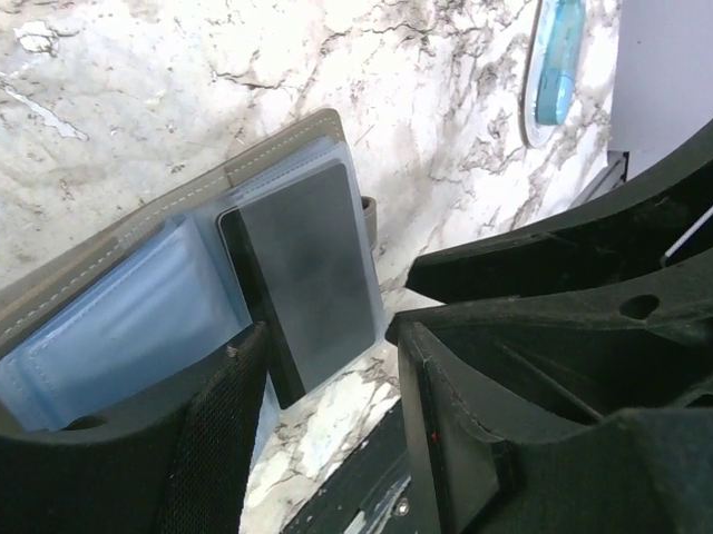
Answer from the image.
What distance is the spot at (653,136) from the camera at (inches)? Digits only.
21.7
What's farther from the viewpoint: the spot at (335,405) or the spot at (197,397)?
spot at (335,405)
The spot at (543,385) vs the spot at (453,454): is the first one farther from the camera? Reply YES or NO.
YES
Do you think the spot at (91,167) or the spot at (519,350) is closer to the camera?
spot at (91,167)
